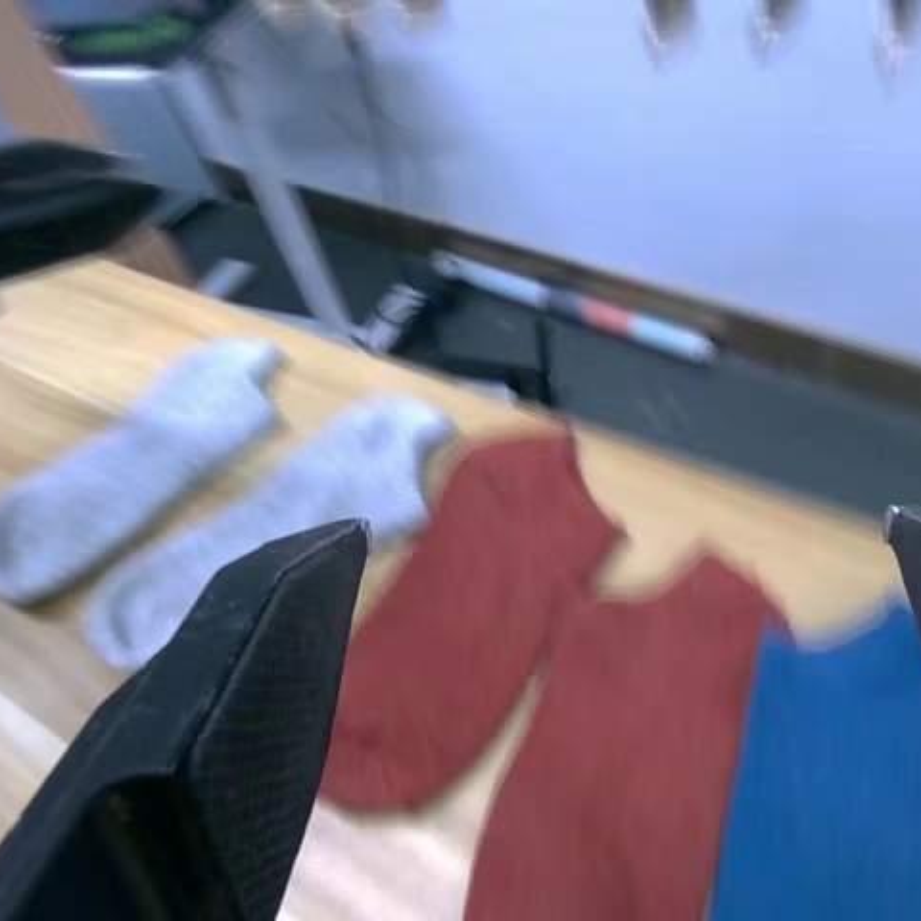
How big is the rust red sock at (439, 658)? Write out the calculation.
Real span ≈ 18.0 cm
Edge pixels: (348, 805), (573, 443)
Span in the image = √((573 - 348)² + (805 - 443)²) = 426 px
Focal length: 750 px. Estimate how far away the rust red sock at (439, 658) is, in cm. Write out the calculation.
Distance from the camera = focal length · real span / span in the image = 750 · 18.0 / 426 = 31.7 cm
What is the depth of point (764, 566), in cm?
31.3
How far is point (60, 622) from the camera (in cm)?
34.4
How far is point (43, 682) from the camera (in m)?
0.324
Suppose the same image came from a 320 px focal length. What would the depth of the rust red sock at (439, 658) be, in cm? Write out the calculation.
Distance from the camera = focal length · real span / span in the image = 320 · 18.0 / 426 = 13.5 cm
